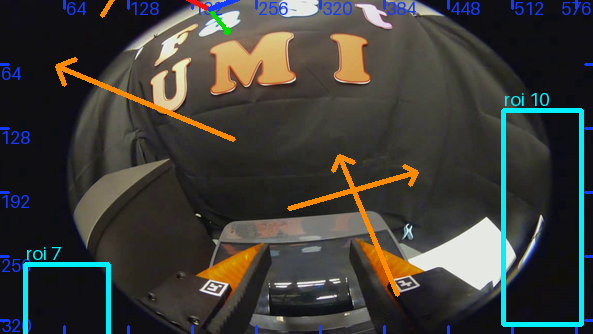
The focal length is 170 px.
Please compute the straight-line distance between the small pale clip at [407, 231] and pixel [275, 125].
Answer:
Approx. 1.237 m
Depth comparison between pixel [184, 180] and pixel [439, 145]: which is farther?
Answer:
Pixel [184, 180]
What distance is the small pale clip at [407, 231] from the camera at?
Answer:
Approx. 0.981 m
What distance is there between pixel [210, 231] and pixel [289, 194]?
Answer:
Approx. 0.913 m
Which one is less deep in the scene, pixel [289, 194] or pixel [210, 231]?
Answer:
Pixel [289, 194]
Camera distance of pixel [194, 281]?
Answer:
Approx. 0.060 m
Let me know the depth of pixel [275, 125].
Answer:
Approx. 0.703 m
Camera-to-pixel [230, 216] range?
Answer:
Approx. 1.015 m
